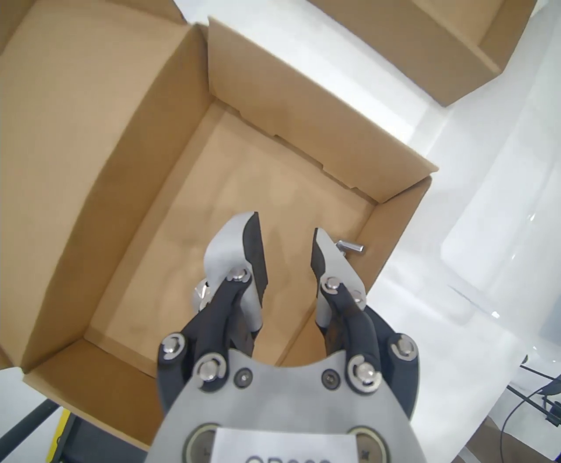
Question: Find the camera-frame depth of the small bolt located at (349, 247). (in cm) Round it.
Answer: 21

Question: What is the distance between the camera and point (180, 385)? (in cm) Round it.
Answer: 6

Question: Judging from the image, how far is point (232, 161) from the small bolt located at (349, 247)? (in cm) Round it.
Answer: 14

